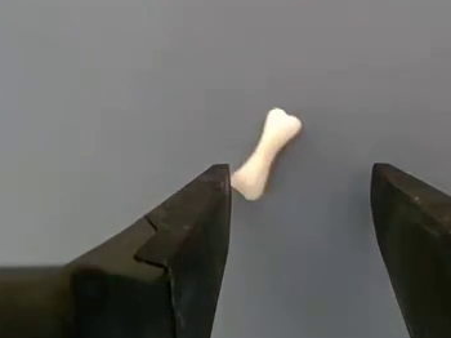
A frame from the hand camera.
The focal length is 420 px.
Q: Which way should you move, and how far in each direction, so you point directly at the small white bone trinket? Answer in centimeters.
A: left by 1.0 cm / up by 0.3 cm
